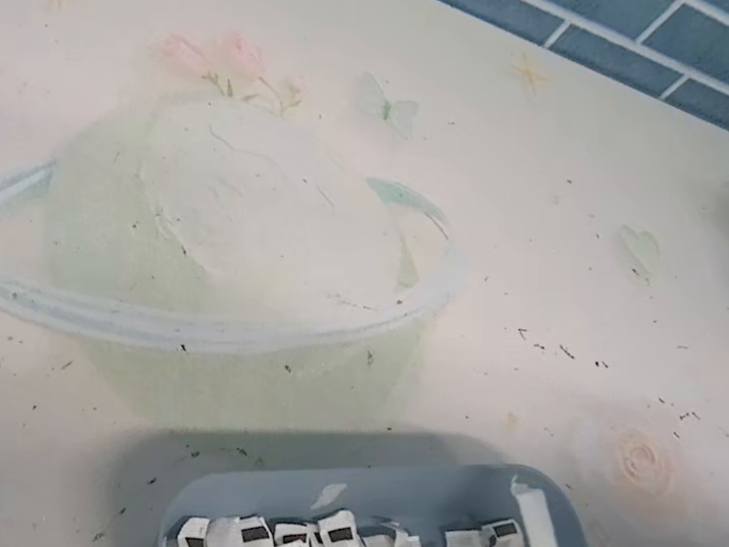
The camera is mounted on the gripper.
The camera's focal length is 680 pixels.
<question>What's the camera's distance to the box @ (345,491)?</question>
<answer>The camera is 26.5 centimeters from the box @ (345,491).</answer>
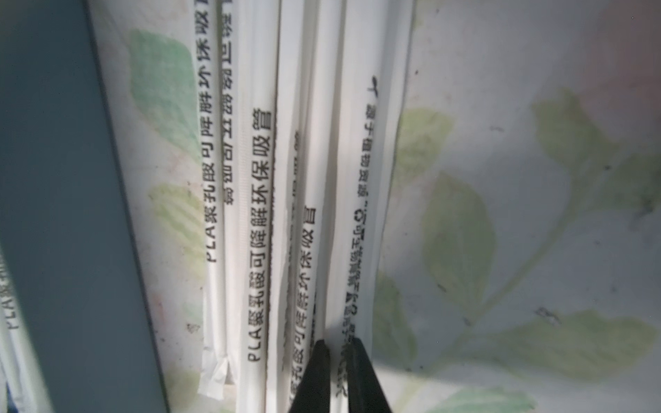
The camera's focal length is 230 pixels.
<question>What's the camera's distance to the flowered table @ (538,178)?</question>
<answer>The camera is 7.9 centimeters from the flowered table @ (538,178).</answer>
